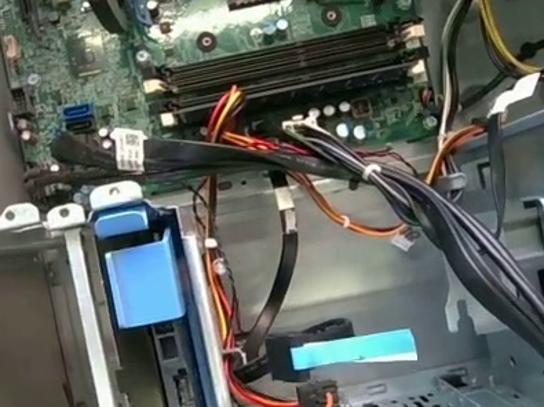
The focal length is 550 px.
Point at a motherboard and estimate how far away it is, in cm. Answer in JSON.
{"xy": [141, 7], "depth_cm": 31.5}
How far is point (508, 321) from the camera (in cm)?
20.8
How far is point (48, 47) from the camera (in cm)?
32.4
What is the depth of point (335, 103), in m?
0.316
